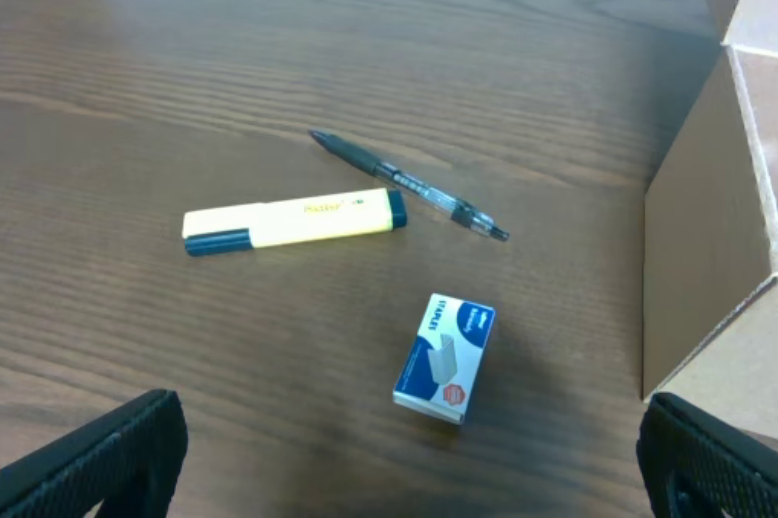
the dark pen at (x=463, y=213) axial distance ahead of gripper: 19 cm
lateral correction for the dark pen: 3 cm right
fingertip-to-highlighter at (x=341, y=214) distance: 18 cm
